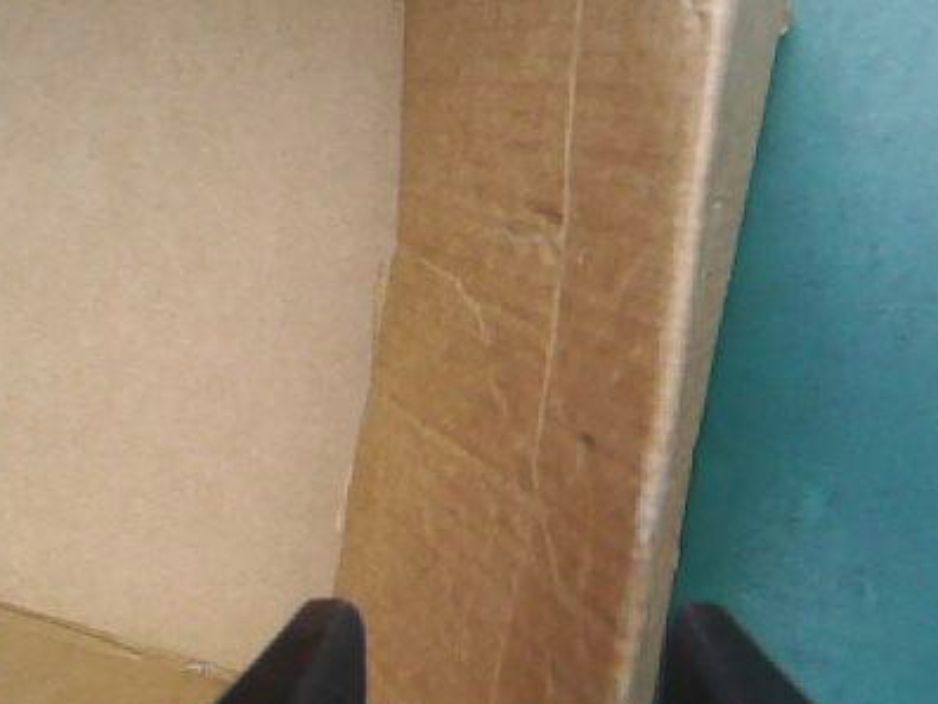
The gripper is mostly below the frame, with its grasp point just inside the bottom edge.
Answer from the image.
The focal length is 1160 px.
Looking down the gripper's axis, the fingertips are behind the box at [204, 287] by 0.17 meters.
